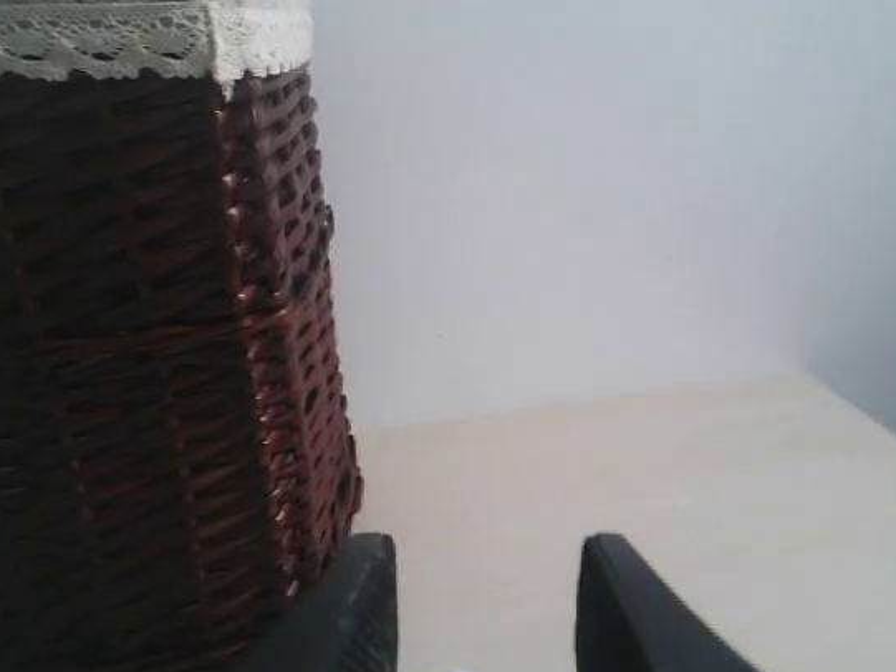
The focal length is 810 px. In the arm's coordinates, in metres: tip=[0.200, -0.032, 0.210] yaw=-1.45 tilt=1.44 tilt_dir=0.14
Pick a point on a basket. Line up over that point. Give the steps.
Basket: at (125, 331)
Spot straight below the gripper: below the image
Offset right in the image ~ -0.152 m
Offset up in the image ~ 0.215 m
Image right, in the arm's axes = (cos(yaw), sin(yaw)) = (cos(-1.45), sin(-1.45)) = (0.121, -0.993)
Image up, in the arm's axes = (-sin(yaw), cos(yaw)) = (0.993, 0.121)
Move = offset right * image right + offset up * image up = -0.152 * (0.121, -0.993) + 0.215 * (0.993, 0.121) = (0.195, 0.177) m
New position = tip + move = (0.200, -0.032) + (0.195, 0.177) = (0.395, 0.145) m
Length of the move = sqrt(0.195**2 + 0.177**2) = 0.263 m
Lined up before the move (within 0.02 m)? 0.263 >= 0.02, so no
